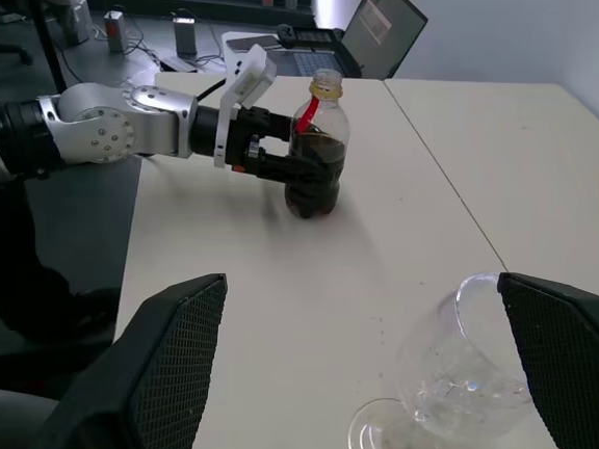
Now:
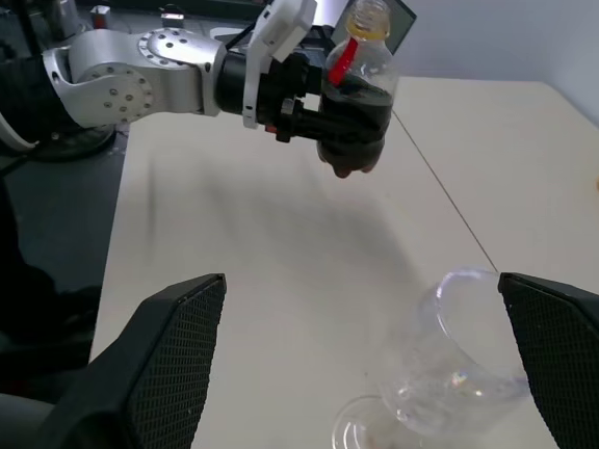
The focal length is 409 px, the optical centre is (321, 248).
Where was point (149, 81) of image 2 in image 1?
moved
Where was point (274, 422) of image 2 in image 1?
[290, 423]
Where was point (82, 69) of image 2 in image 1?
moved
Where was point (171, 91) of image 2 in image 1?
moved
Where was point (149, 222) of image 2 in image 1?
[165, 225]
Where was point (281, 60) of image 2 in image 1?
moved
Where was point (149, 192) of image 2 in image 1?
[165, 195]
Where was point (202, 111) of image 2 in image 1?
moved
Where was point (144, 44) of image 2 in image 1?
moved
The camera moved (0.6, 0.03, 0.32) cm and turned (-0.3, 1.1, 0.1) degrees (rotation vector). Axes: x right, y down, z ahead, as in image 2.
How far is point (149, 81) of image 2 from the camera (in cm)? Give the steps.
In image 1: it moved, so can't triangulate
Depth by eye ≈ 31.6 cm
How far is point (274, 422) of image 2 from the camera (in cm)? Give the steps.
In image 1: (290, 423)
Lens distortion: small
Without the rotation = (290, 423) rotated by (0.3, -1.1, -0.1) degrees = (282, 421)
Parallax in x = 282 - 274 = 8 px, too small to triangulate
Depth by eye ≈ 29.3 cm
